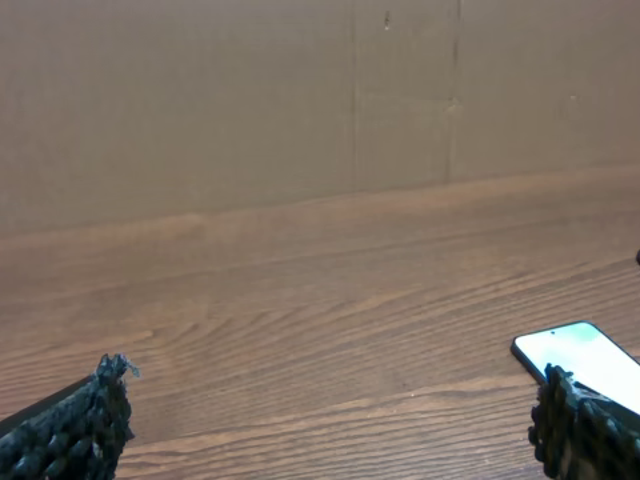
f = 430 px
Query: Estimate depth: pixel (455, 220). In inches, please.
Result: 21.6in
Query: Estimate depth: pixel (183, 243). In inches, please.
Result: 21.2in
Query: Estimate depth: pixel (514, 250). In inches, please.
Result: 18.8in
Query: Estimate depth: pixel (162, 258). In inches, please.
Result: 20.2in
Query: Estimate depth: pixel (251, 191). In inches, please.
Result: 24.3in
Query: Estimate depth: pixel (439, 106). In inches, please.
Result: 24.0in
